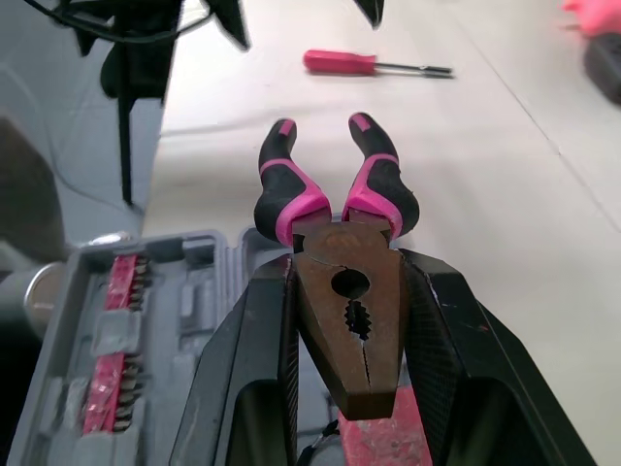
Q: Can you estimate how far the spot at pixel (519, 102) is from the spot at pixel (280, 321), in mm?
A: roughly 453 mm
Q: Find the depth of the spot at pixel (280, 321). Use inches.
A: Around 2.7 in.
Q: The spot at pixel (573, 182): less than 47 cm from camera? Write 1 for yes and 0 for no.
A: 1
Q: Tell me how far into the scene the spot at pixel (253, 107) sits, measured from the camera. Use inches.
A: I'd estimate 16.4 in.
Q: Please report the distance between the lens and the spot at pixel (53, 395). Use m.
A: Its depth is about 0.230 m.
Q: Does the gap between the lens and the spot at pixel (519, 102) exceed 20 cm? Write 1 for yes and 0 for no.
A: 1
